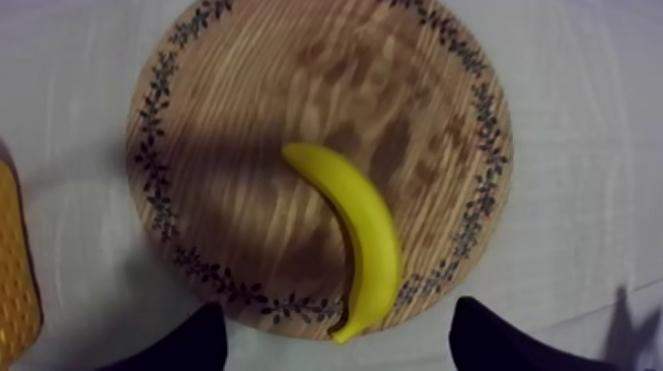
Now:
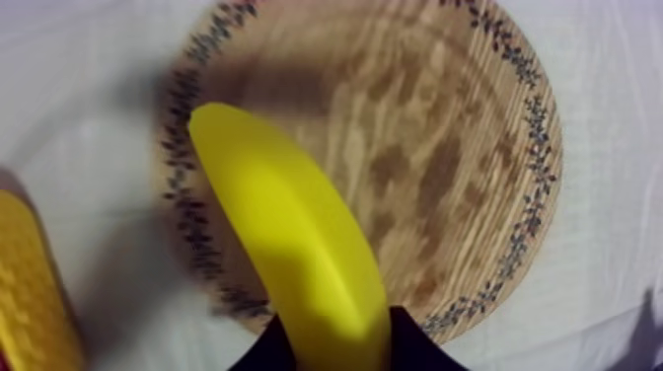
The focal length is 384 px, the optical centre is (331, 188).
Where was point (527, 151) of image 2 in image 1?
[476, 133]
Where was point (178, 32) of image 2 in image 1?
[163, 23]
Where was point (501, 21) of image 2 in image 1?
[447, 19]
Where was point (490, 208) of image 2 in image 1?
[442, 186]
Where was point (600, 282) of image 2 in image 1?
[566, 274]
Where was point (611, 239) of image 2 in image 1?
[573, 228]
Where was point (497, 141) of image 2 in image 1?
[446, 124]
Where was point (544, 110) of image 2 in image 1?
[491, 96]
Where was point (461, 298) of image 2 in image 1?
[414, 276]
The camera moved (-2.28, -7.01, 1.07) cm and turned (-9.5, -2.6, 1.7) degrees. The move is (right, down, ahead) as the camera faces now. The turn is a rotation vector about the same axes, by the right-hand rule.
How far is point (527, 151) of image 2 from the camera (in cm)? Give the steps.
In image 1: (476, 133)
Lens distortion: too large to triangulate
Estimated depth: about 27.6 cm
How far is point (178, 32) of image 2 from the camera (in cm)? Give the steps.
In image 1: (163, 23)
Lens distortion: too large to triangulate
Estimated depth: about 26.7 cm
